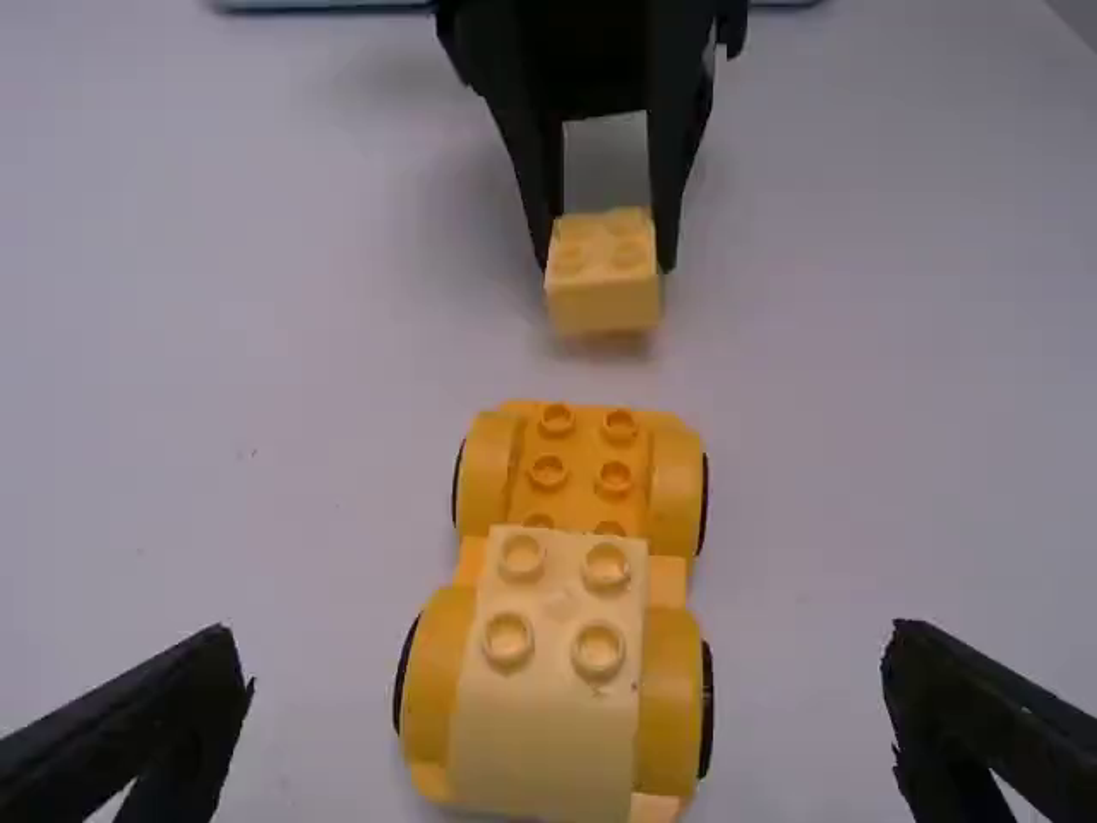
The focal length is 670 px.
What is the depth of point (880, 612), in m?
0.16
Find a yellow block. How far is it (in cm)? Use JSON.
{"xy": [604, 287], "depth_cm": 19.2}
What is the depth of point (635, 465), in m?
0.16
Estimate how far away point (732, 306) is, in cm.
23.3
